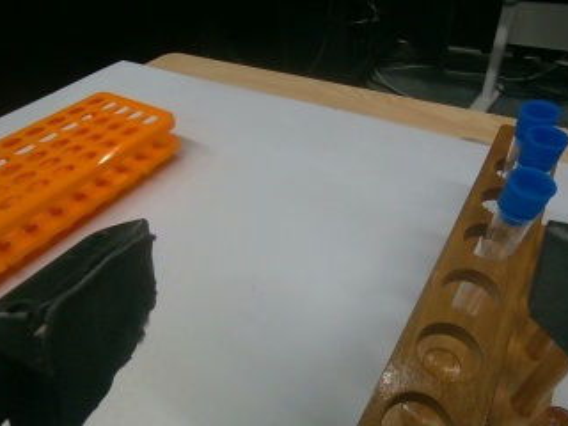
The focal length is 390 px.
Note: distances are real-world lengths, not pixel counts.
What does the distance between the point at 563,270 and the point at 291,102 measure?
42.3 centimetres

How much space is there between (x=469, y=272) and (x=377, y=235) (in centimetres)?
13.6

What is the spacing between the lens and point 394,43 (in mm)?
2040

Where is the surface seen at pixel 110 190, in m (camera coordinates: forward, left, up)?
(0.346, 0.152, 0.020)

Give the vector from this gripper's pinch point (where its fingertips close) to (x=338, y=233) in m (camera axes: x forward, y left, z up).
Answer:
(0.188, -0.029, -0.010)

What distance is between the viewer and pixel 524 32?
1.392 m

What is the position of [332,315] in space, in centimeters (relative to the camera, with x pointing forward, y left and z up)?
(24.8, -3.2, -6.6)

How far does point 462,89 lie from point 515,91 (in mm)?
219

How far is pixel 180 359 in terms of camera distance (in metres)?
0.239

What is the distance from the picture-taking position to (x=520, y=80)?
1.683 meters

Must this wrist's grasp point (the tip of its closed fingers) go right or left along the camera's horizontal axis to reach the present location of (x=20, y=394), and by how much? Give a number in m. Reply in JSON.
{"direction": "left", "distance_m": 0.052}

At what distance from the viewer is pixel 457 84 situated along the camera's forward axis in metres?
1.757

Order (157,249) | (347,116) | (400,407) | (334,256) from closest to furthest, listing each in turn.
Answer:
(400,407) < (334,256) < (157,249) < (347,116)

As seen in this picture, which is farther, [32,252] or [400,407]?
[32,252]

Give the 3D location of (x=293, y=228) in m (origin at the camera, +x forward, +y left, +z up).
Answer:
(0.311, -0.008, -0.012)

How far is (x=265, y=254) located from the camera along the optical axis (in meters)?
0.293

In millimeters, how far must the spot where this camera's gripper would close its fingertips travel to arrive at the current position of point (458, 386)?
69

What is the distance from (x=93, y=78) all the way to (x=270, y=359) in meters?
0.542

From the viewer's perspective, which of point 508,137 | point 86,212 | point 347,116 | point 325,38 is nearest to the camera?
point 508,137

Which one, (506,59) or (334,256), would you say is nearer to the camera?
(334,256)

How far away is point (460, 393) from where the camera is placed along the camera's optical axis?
124 mm

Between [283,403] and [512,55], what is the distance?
215.0 cm

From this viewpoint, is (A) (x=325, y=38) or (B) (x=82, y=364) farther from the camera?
(A) (x=325, y=38)

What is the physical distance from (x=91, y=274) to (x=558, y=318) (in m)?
0.088

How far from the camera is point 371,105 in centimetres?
48.2

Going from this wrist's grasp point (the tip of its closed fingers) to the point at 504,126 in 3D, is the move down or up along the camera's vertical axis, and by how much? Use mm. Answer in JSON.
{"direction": "up", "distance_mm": 60}

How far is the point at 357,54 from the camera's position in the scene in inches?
68.46
